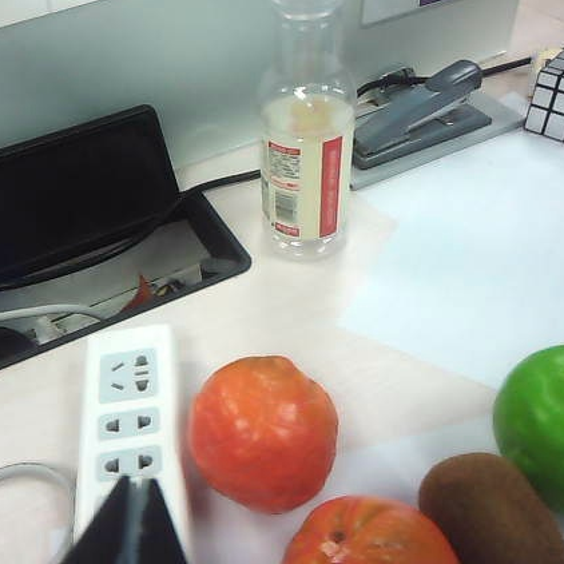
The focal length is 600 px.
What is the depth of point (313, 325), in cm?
41.0
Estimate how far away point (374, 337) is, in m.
0.397
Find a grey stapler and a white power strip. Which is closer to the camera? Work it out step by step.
Grey stapler: pixel (428, 115), depth ≈ 51.5 cm
White power strip: pixel (130, 437), depth ≈ 32.5 cm
Compare the depths: 32.5 < 51.5
Closer: white power strip
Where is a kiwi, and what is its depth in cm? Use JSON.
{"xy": [487, 509], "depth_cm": 25.7}
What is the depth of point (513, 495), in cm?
26.2
